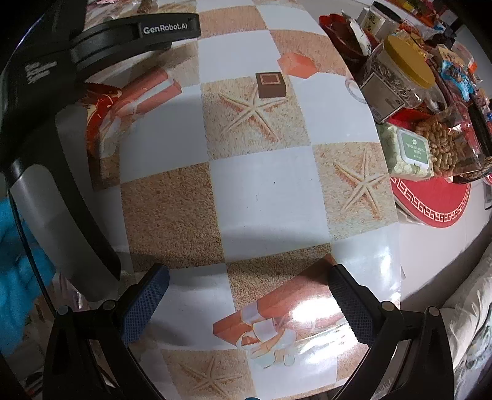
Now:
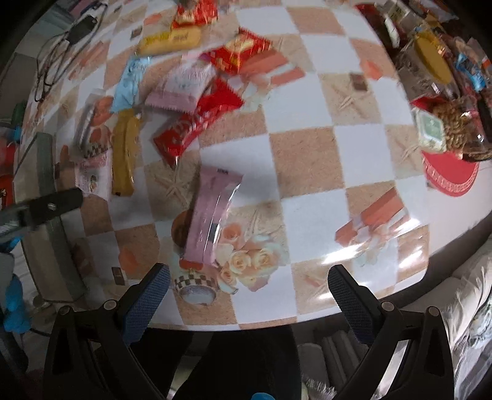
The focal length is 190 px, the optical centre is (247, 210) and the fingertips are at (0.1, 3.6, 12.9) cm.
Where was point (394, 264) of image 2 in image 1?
[331, 363]
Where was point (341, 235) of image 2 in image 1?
[223, 329]
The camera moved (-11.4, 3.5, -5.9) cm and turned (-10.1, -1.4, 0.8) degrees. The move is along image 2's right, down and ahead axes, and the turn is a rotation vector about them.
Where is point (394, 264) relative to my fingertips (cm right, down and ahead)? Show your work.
Match in image 1: (331, 363)
Lens distortion: too large to triangulate
Depth by eye ~ 18.1 cm
Right of the camera ~ 18.8 cm
Down from the camera ~ 6.9 cm
From the fingertips = (right, down, depth) - fingertips = (18.8, 6.9, 18.1) - (0.1, 3.6, 12.9) = (18.7, 3.3, 5.2) cm
Would closing now pinch that exact spot? no
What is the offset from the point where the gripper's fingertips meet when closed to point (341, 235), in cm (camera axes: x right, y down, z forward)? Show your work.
Match in image 1: (223, 329)
Lens distortion: too large to triangulate
Depth by eye ~ 18.2 cm
Right of the camera ~ 9.9 cm
Down from the camera ~ 2.7 cm
From the fingertips = (right, down, depth) - fingertips = (9.9, 2.7, 18.2) - (0.1, 3.6, 12.9) = (9.8, -0.9, 5.3) cm
Would closing now pinch that exact spot? no
